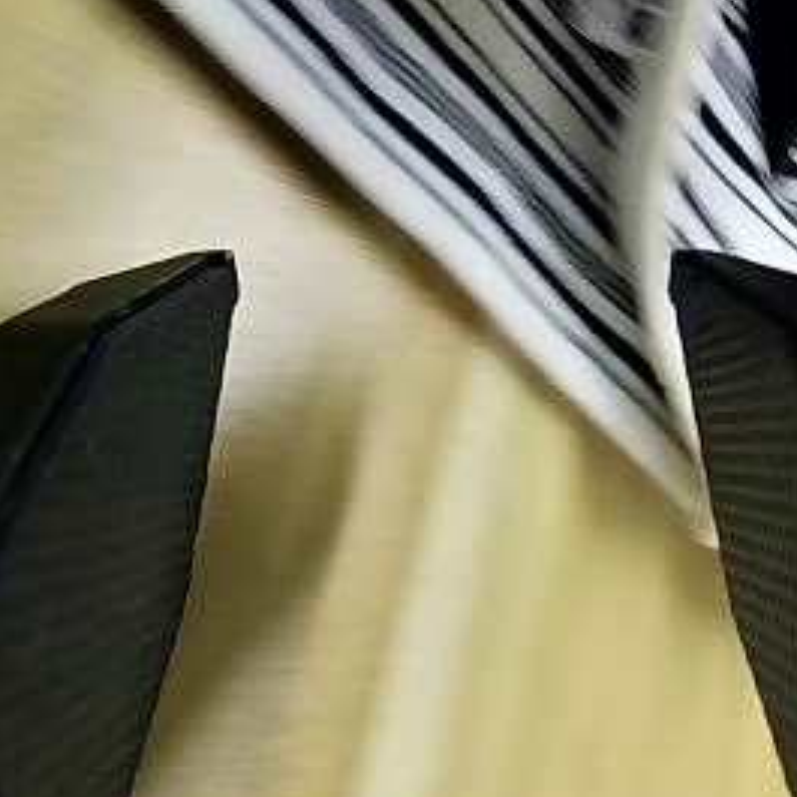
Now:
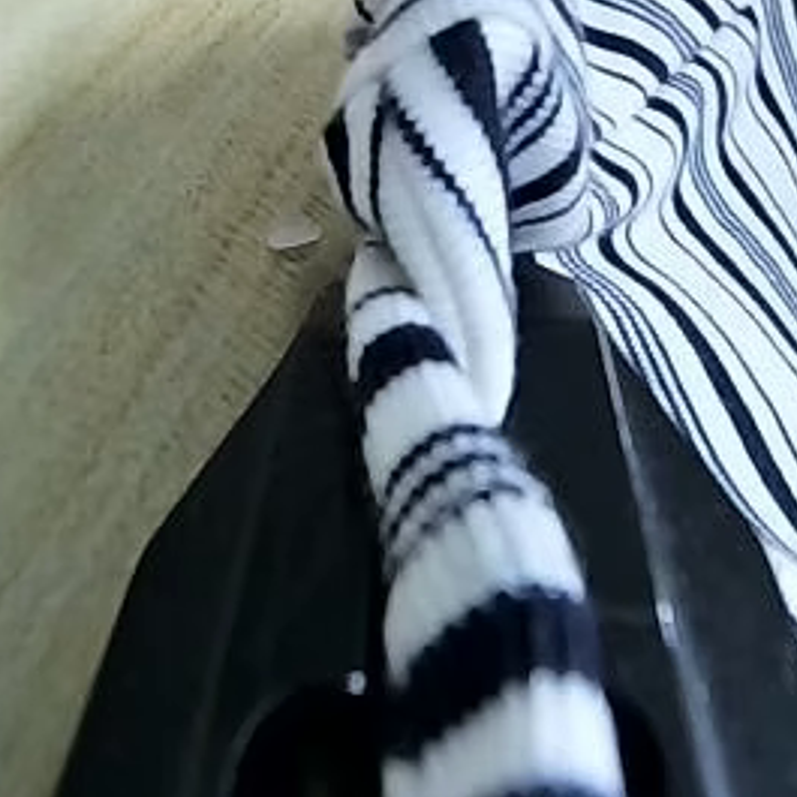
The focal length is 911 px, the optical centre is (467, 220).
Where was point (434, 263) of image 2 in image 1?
moved
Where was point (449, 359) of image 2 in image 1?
moved
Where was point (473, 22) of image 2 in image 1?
moved
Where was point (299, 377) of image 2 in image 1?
on the gripper
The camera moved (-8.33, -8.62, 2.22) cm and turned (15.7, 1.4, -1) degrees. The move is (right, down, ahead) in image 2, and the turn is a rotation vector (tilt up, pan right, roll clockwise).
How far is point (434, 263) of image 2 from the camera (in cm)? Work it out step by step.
In image 1: it moved, so can't triangulate
Depth by eye ≈ 6.6 cm
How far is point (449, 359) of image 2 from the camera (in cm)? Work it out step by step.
In image 1: it moved, so can't triangulate
Depth by eye ≈ 6.4 cm
